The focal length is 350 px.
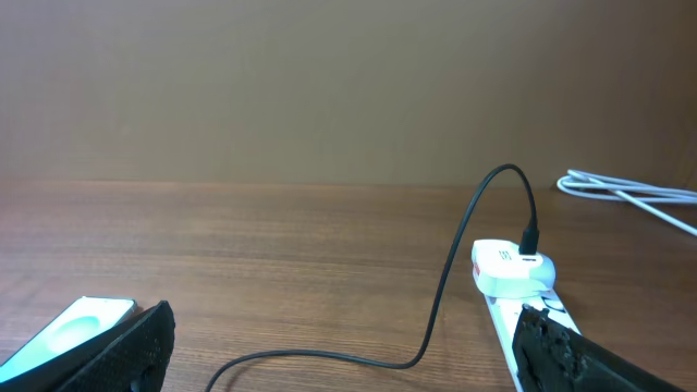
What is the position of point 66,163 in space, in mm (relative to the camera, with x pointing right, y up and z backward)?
(-538, 63, -677)

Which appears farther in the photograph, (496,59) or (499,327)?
(496,59)

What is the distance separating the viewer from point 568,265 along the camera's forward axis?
41.9 cm

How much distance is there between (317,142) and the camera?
617 mm

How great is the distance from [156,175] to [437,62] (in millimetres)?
542

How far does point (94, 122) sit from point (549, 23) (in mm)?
772

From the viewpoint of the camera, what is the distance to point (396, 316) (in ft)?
1.142

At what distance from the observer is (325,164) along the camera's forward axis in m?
0.633

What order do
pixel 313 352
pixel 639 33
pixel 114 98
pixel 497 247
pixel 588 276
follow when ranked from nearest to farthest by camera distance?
pixel 313 352, pixel 497 247, pixel 588 276, pixel 639 33, pixel 114 98

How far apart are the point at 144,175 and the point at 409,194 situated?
50.0 cm

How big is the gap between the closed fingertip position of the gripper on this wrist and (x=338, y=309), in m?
0.277

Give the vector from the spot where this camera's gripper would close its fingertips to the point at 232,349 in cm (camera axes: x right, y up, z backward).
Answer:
(-10.0, -10.4, -22.0)

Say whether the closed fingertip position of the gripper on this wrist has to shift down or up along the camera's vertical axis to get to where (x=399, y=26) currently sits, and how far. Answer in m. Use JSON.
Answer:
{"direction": "up", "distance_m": 0.287}

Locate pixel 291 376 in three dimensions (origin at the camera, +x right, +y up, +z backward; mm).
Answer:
(-44, -150, -290)

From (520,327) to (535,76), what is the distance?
558mm

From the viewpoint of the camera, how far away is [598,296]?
0.368 metres

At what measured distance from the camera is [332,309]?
359 mm

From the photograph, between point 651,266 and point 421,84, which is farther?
point 421,84

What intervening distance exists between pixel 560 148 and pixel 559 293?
312 millimetres

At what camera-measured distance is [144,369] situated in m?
0.082

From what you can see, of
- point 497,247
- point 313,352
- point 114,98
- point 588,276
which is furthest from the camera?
point 114,98

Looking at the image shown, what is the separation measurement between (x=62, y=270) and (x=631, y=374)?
540 mm

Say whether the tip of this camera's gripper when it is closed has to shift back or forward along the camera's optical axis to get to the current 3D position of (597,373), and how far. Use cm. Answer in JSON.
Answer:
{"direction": "back", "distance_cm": 3.0}

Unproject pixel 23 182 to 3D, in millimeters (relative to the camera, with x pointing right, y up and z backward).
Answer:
(-630, 25, -685)

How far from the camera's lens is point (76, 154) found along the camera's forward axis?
0.666 metres

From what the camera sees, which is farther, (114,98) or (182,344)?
(114,98)

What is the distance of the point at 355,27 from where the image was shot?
532 mm
